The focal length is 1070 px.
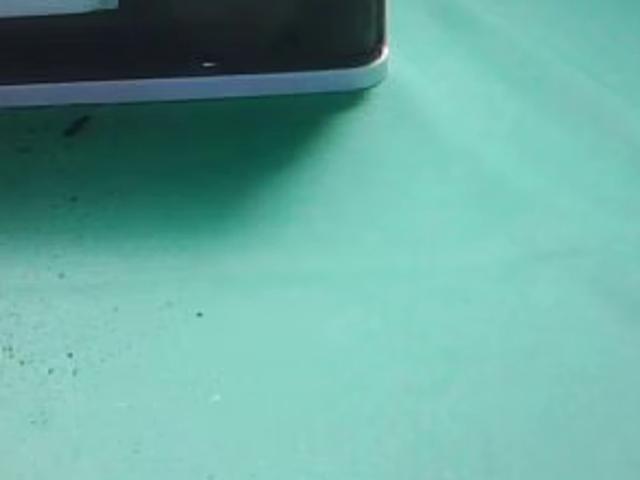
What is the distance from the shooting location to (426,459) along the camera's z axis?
0.306 metres

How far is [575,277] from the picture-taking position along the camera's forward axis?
36.8cm

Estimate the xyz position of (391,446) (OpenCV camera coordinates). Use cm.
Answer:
(2.1, 6.0, 31.1)

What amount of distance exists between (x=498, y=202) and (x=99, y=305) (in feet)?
0.502

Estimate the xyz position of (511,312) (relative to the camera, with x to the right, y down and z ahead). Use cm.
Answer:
(6.4, 2.4, 35.6)

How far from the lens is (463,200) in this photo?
1.350 feet

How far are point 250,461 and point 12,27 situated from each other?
0.850 feet

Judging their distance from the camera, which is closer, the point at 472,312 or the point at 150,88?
the point at 472,312

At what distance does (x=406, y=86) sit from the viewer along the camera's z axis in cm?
48.7

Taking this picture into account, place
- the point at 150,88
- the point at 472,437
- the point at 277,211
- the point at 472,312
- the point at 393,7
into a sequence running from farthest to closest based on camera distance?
the point at 393,7 > the point at 150,88 > the point at 277,211 > the point at 472,312 > the point at 472,437

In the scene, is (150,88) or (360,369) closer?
(360,369)

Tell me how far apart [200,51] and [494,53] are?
0.137 metres

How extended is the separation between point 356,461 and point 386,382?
0.034 metres

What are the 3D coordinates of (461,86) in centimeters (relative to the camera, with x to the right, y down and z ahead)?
(6.3, -6.8, 48.4)

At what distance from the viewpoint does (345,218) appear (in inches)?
16.06

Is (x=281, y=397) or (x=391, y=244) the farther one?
(x=391, y=244)

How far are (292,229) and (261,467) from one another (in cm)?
11.9

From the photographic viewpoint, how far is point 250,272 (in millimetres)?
384

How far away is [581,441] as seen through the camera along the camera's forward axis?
0.306m

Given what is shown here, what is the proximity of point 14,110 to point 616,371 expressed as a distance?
0.987 ft

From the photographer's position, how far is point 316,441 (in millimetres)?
315

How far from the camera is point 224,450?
12.37 inches

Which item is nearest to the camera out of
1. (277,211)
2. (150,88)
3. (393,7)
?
(277,211)
